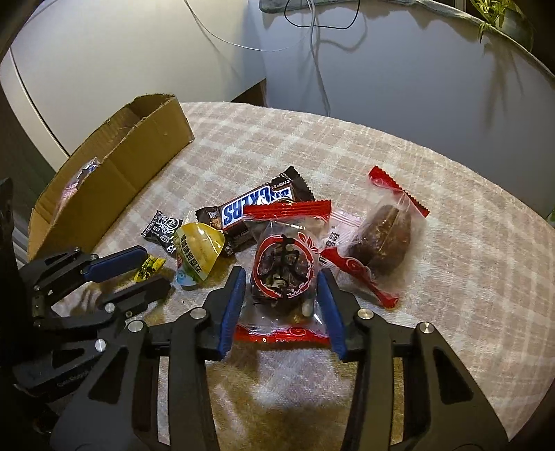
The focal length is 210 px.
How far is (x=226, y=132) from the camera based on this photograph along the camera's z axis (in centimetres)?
23.0

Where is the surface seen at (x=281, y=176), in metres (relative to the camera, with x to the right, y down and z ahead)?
(0.002, -0.032, 0.157)

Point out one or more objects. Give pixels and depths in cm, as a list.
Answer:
- brown cake [385,236]: 10.3 cm

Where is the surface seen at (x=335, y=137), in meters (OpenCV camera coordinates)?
(0.056, -0.081, 0.196)

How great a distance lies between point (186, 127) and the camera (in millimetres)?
219

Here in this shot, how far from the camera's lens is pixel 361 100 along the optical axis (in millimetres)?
516

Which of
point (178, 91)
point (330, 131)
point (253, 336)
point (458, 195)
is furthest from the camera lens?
point (178, 91)

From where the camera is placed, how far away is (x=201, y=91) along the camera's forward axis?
46.2cm

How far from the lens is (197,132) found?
245 mm

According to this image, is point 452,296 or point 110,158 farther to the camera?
point 110,158

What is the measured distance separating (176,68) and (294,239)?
0.509 metres

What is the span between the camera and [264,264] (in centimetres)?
10.8

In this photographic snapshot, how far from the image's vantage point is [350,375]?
92mm

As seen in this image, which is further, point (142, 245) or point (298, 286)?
point (142, 245)

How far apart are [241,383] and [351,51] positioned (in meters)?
0.658

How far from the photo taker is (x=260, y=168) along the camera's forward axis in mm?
187

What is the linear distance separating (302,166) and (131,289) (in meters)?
0.164

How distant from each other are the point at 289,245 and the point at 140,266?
128mm
